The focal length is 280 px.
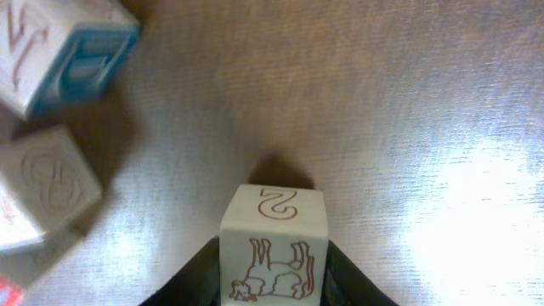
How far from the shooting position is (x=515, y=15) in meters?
0.078

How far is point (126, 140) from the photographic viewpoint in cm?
10.7

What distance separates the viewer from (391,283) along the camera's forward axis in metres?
0.120

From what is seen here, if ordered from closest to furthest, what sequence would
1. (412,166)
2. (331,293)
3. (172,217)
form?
(331,293)
(412,166)
(172,217)

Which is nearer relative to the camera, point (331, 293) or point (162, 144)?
point (331, 293)

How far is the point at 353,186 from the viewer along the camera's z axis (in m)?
0.104

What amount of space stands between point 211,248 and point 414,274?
8.9 centimetres

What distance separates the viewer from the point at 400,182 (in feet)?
0.332

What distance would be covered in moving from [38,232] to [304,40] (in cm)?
10.5

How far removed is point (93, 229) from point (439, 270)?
15.4 centimetres

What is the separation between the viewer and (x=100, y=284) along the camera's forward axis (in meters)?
0.140

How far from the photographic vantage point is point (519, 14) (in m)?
0.078

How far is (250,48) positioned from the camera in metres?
0.089

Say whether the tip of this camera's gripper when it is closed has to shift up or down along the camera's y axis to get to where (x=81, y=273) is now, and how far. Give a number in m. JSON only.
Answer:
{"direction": "down", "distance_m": 0.027}

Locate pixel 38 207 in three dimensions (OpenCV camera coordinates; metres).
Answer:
(-0.075, 0.018, 0.089)

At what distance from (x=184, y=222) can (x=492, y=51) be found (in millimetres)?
126

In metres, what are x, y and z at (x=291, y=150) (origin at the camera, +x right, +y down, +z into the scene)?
(0.008, -0.001, 0.101)

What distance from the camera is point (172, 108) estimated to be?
0.327ft

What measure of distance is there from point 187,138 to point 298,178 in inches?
1.76

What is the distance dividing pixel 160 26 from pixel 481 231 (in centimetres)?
13.8

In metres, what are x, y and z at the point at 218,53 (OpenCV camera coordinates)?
(-0.017, -0.033, 0.091)

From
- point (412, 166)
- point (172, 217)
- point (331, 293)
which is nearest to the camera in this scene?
point (331, 293)

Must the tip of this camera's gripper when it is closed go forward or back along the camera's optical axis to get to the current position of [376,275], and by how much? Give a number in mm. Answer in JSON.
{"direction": "forward", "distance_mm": 24}

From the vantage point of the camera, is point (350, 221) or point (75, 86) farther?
point (350, 221)

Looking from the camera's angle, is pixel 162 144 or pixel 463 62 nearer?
pixel 463 62

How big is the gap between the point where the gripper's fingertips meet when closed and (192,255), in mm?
48

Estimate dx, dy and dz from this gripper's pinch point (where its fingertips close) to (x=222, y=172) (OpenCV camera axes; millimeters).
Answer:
(-18, -27, 13)
